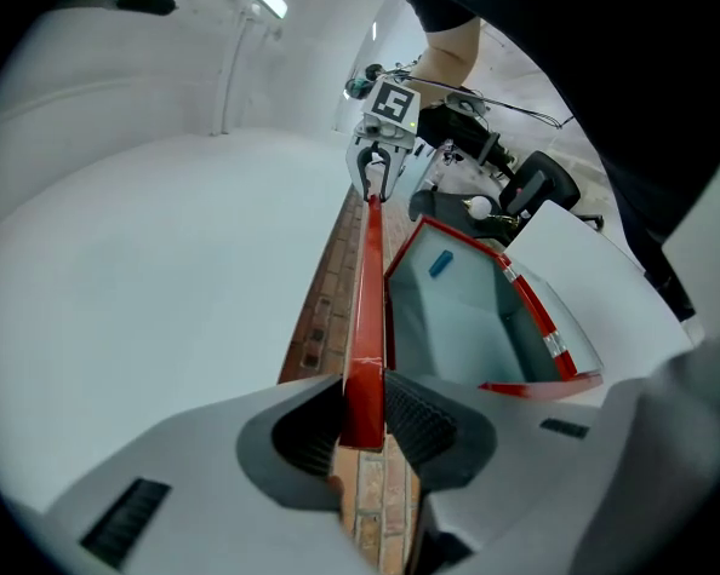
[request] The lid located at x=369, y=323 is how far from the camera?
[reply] It's roughly 140 millimetres from the lens.
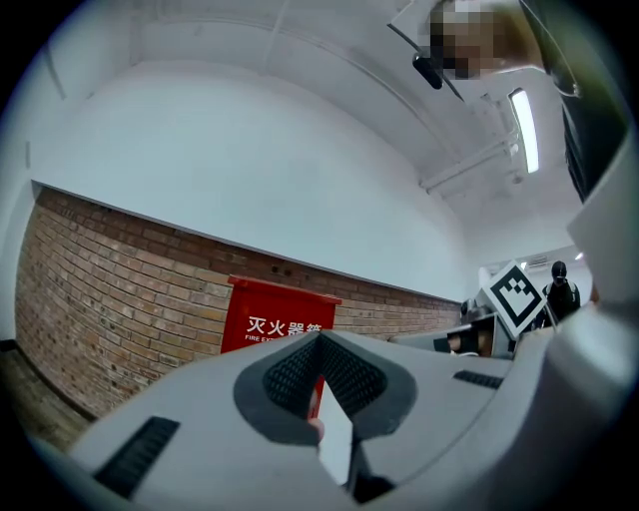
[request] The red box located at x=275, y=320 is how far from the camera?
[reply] It's roughly 403 millimetres from the lens.
